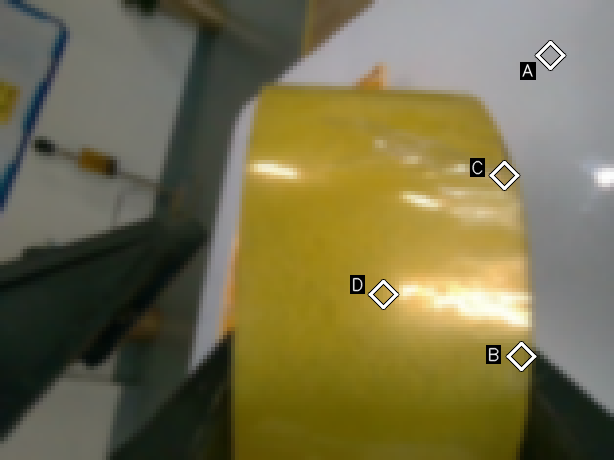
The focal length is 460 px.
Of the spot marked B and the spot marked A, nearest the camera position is the spot marked B.
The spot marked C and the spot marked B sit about 3.0 cm from each other.
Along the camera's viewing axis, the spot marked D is 7.0 cm out.
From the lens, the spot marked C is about 7.8 cm away.
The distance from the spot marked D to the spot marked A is 43.8 cm.
